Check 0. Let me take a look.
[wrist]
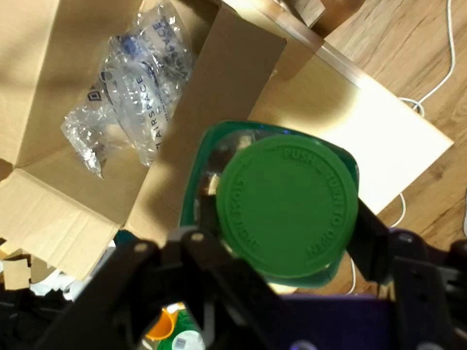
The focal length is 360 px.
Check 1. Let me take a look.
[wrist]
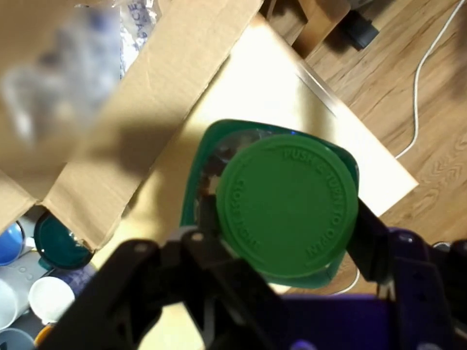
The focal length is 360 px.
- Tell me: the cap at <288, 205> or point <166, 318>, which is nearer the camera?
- The cap at <288, 205>.
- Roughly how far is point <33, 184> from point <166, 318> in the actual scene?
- 14.9 inches.
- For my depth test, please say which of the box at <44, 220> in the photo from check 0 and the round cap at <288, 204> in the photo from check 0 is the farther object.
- The box.
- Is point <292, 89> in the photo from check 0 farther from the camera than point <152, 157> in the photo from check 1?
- Yep.
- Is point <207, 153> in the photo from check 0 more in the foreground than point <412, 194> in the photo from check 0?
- Yep.
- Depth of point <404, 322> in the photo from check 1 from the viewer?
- 3.1 inches.
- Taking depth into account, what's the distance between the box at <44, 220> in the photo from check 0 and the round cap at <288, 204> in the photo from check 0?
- 15.9 inches.
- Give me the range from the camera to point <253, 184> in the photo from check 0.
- 5.6 inches.
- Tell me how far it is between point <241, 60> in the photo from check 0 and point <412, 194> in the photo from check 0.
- 52.2 inches.
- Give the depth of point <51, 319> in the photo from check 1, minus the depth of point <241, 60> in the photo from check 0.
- 7.6 inches.
